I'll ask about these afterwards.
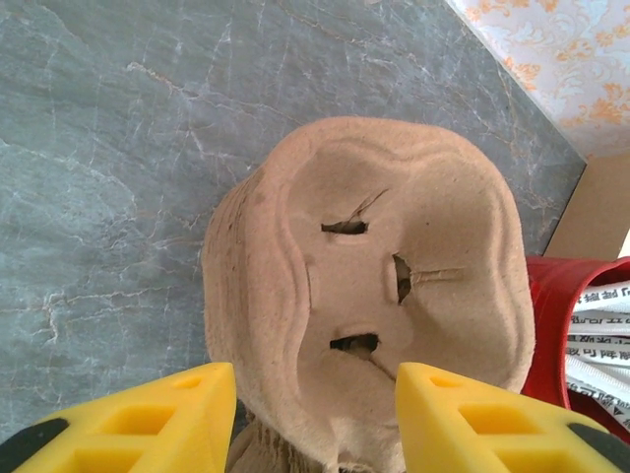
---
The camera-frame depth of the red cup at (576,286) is 6.3 inches.
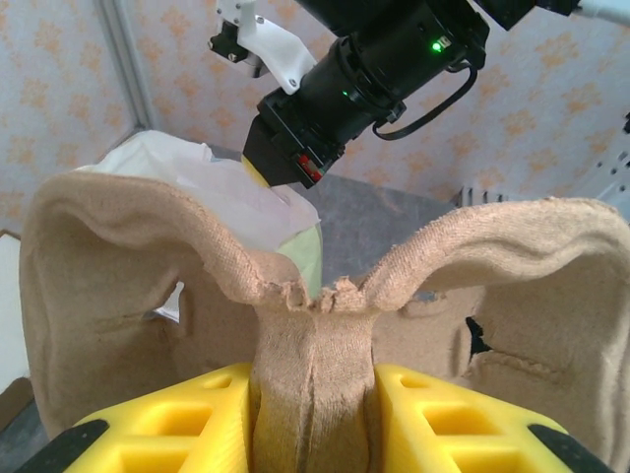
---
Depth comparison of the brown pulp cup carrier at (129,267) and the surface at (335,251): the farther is the surface at (335,251).
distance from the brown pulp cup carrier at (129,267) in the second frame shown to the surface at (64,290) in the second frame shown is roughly 0.8 inches
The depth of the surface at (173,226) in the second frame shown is 3.3 inches.
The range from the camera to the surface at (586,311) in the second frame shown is 4.5 inches.
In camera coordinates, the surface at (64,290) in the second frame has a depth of 4.5 inches.
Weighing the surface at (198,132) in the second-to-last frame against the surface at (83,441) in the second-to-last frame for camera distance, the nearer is the surface at (83,441) in the second-to-last frame.
